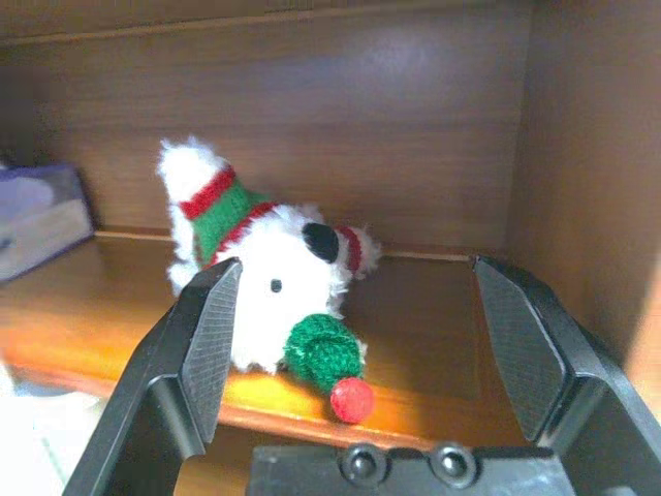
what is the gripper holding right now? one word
nothing
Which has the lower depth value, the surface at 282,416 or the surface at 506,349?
The surface at 506,349
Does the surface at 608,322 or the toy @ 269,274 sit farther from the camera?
The toy @ 269,274
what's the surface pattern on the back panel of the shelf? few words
horizontal wood grain
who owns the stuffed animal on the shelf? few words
can't tell from the photo
